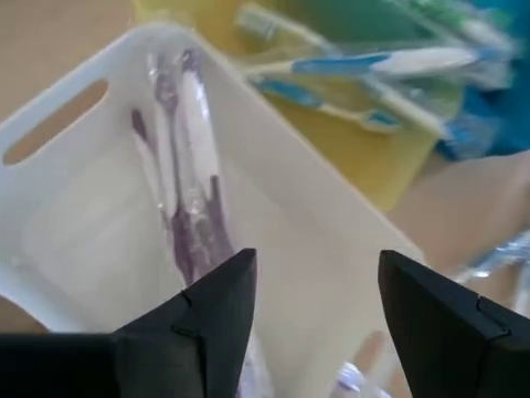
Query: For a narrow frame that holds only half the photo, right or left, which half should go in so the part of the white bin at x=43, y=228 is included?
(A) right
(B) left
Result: (B) left
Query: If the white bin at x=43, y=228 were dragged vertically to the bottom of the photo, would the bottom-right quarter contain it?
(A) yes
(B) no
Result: (B) no
